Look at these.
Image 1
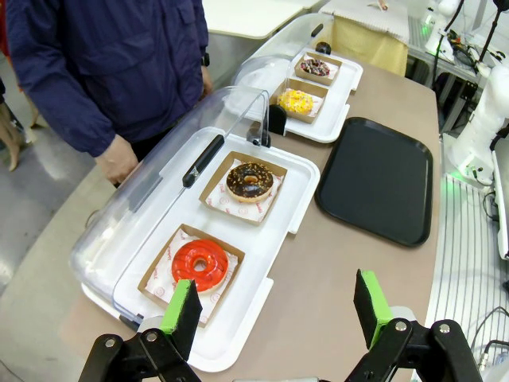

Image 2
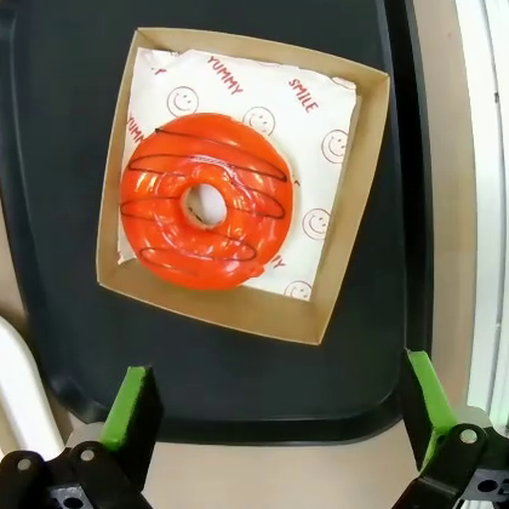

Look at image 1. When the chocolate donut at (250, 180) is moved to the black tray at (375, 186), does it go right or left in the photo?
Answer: Right.
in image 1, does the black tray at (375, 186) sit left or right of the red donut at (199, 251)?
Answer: Right.
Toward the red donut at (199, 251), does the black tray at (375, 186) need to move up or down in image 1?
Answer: Down.
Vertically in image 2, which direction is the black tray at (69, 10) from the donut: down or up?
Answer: Up.
